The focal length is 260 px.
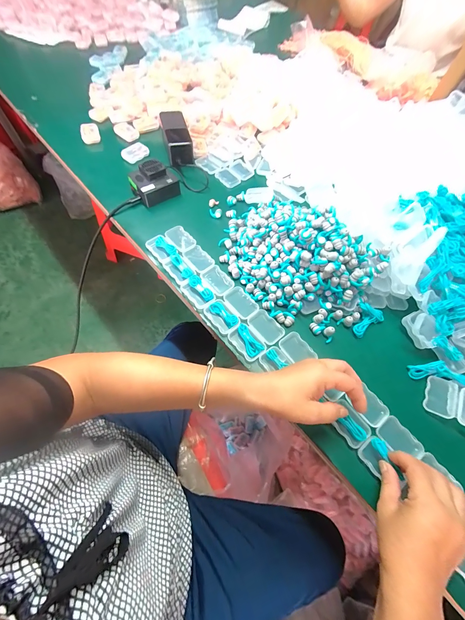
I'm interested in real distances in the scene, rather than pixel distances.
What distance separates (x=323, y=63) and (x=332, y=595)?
159.8cm

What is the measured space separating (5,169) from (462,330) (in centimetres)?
198.4

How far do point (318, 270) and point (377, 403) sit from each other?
206 millimetres

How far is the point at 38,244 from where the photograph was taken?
141.3 centimetres

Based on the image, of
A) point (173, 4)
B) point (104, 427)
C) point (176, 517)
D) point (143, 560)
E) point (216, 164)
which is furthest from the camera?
point (173, 4)

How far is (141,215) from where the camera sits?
1.638 ft

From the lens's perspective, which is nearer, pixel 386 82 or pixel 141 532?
pixel 141 532

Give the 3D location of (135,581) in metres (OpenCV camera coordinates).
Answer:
(-0.090, 0.252, 0.240)

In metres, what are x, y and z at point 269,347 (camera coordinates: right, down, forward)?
(0.055, 0.056, 0.384)

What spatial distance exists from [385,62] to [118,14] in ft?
2.77

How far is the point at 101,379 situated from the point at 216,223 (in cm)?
35.3

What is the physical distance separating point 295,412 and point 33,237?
172.6 cm

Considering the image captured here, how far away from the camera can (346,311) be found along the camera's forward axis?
42.3 cm

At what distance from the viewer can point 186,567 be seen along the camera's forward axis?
331 mm

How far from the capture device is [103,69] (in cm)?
72.7

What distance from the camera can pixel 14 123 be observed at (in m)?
1.48

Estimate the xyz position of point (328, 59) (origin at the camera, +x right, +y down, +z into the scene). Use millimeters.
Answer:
(301, -787, 812)

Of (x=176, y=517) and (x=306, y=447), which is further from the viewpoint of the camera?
(x=306, y=447)

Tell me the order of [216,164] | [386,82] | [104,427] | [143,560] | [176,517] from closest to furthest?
[143,560] → [176,517] → [104,427] → [216,164] → [386,82]

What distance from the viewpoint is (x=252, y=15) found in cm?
96.2

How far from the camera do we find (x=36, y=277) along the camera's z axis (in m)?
1.29

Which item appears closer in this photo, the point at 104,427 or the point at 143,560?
the point at 143,560

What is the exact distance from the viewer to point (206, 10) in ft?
2.83
